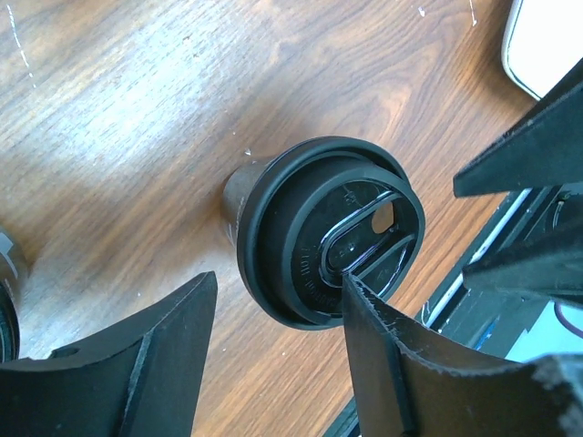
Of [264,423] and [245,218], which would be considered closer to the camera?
[245,218]

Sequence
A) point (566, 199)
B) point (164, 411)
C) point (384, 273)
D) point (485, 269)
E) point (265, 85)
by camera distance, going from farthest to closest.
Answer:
point (566, 199)
point (265, 85)
point (384, 273)
point (485, 269)
point (164, 411)

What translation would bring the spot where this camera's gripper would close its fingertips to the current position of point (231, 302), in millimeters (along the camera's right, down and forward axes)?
(-37, 32, 99)

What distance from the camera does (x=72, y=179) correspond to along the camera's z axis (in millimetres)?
193

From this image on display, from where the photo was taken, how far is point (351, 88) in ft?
0.87

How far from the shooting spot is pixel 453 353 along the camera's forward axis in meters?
0.07

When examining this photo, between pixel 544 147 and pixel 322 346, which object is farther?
pixel 322 346

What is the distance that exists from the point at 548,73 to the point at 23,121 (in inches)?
16.14

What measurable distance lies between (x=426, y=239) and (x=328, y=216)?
0.688ft

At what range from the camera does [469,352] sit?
72 millimetres

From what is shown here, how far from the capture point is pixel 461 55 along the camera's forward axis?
311 millimetres

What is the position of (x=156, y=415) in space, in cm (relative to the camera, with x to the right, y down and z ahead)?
(-3.3, 4.6, 8.3)

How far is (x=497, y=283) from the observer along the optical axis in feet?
0.45

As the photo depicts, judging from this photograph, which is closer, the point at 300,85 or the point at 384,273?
the point at 384,273

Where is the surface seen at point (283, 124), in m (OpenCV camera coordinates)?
(-0.009, -0.067, 0.244)

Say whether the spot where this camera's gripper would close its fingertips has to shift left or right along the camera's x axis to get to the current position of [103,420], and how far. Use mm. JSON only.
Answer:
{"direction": "left", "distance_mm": 25}

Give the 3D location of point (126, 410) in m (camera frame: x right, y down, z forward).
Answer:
(-0.033, 0.037, 0.068)

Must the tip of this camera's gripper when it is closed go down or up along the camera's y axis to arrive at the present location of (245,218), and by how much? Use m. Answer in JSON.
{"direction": "up", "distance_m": 0.026}

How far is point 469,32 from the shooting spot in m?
0.31

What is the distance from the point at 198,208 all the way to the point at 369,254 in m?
0.12

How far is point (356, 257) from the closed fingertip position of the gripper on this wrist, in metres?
0.04

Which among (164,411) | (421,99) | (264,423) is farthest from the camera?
(421,99)

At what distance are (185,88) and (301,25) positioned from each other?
3.64 inches

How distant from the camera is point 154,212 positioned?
0.705 ft

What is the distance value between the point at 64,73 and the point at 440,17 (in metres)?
0.28

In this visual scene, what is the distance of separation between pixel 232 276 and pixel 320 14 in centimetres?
19.1

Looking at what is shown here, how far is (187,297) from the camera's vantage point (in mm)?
112
